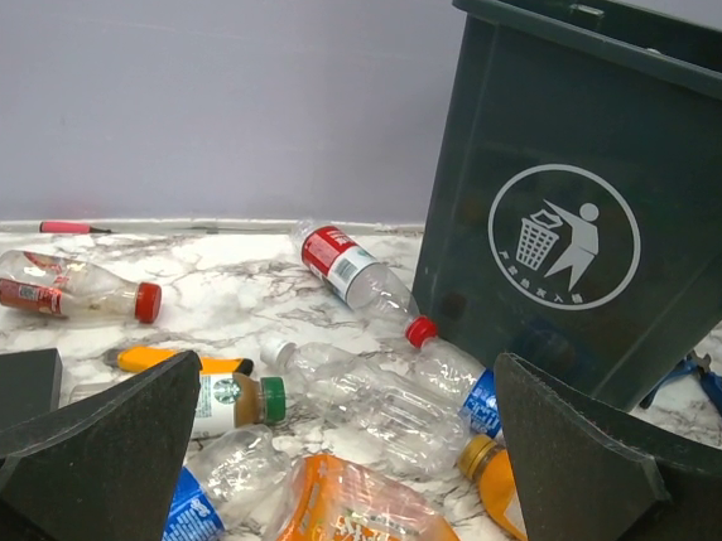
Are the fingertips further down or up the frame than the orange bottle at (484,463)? up
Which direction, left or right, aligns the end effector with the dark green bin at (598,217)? right
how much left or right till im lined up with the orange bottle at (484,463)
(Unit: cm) right by 10.6 cm
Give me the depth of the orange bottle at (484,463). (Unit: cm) 42.6 cm
